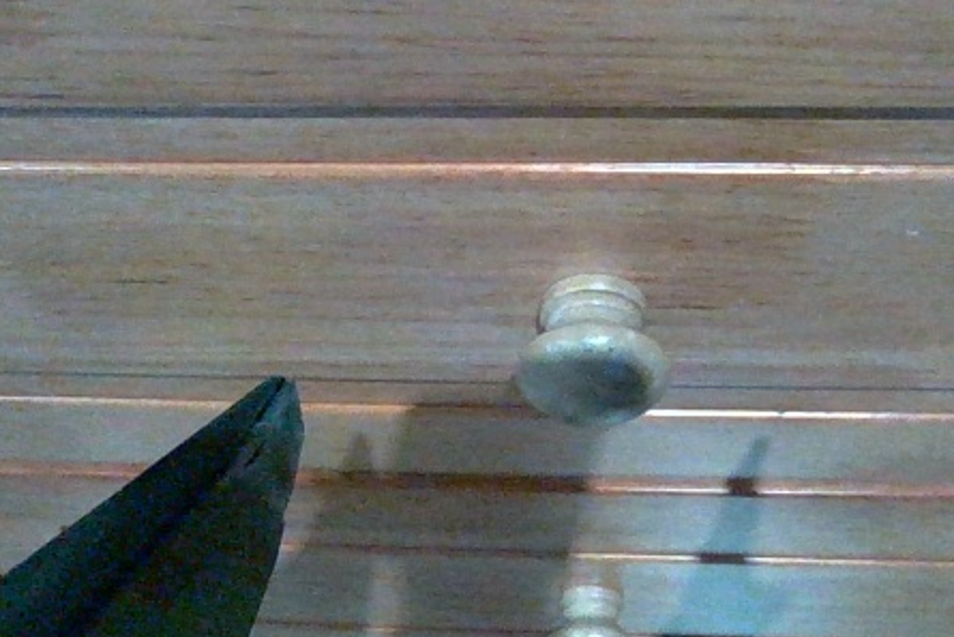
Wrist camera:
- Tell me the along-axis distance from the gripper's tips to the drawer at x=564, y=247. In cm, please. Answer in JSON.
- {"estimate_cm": 2.4}
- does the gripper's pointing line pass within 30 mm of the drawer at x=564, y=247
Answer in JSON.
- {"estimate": true}
